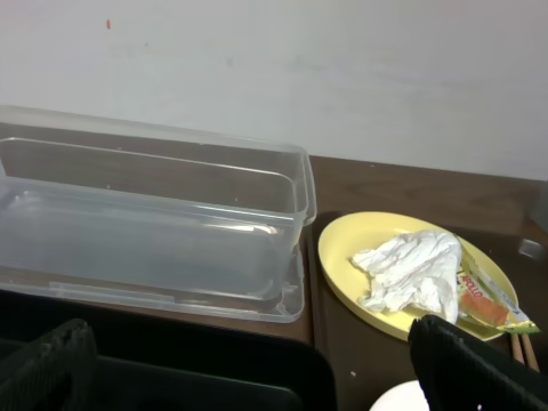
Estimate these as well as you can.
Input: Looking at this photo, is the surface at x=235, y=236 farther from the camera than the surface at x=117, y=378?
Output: yes
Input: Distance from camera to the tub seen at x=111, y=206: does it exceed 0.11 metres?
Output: yes
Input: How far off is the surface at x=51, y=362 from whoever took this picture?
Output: approximately 0.073 metres
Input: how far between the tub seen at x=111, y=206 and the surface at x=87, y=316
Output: approximately 0.078 metres
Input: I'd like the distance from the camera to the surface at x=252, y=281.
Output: approximately 0.330 metres
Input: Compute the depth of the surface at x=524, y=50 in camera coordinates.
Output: approximately 0.554 metres
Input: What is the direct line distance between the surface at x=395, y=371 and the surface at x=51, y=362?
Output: approximately 0.269 metres
